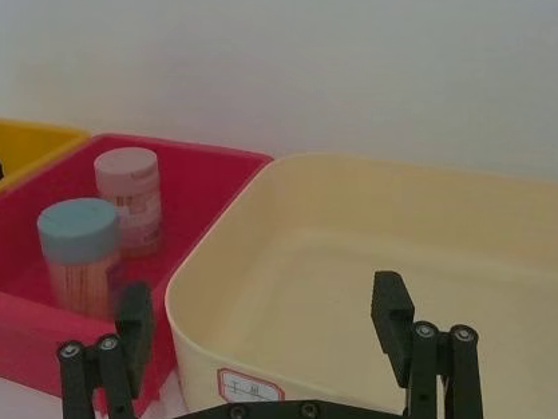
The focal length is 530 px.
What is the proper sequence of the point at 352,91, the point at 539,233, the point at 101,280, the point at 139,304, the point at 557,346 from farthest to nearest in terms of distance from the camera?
the point at 352,91
the point at 539,233
the point at 557,346
the point at 101,280
the point at 139,304

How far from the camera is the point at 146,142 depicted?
1.523 feet

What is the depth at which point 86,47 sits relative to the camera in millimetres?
518

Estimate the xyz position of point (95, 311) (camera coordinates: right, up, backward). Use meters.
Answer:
(-0.118, -0.065, -0.335)

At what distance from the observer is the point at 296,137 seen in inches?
20.12

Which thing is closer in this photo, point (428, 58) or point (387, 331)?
point (387, 331)

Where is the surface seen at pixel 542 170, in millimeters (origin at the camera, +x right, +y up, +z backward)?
(228, 34, -468)

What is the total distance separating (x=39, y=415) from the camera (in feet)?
0.968

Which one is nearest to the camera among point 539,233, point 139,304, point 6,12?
point 139,304

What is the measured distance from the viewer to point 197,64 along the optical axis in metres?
0.500

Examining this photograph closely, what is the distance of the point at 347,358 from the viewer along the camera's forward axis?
0.351m

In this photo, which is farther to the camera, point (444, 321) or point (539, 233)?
point (539, 233)

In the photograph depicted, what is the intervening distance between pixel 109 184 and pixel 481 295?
29.1cm

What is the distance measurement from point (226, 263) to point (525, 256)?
0.244 m

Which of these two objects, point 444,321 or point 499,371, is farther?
point 444,321

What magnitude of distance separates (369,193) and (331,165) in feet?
0.132

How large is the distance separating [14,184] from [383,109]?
12.48 inches

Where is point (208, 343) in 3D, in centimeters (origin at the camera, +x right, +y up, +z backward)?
(-4.6, -8.6, -34.2)

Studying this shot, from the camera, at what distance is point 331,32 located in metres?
0.458

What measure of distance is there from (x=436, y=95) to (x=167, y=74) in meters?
0.255

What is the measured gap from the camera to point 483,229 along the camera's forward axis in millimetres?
434

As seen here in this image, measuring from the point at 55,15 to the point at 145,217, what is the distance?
0.259m

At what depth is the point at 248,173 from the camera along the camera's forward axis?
443 millimetres
